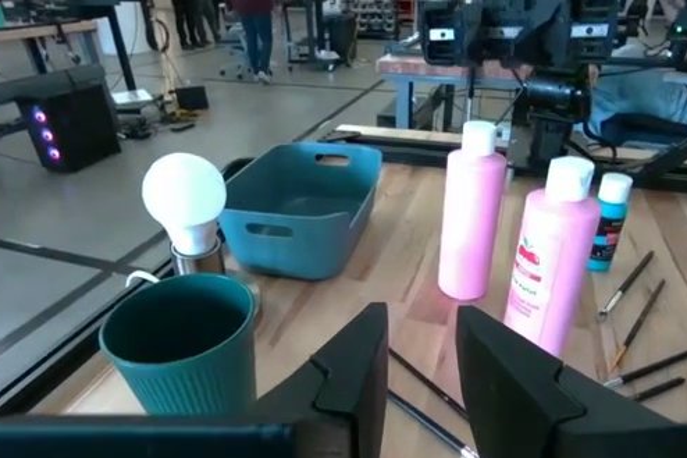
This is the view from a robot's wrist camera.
Moving the pink paint bottle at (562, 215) over to the teal cup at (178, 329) requires a horizontal shift in the frame to the left.
The light bulb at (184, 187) is placed, relative to the pink paint bottle, to the left in this shot.
The light bulb is the target; the vertical direction the teal cup needs to travel in the image is up.
The vertical direction in the picture that takes the teal cup to the pink paint bottle is up.
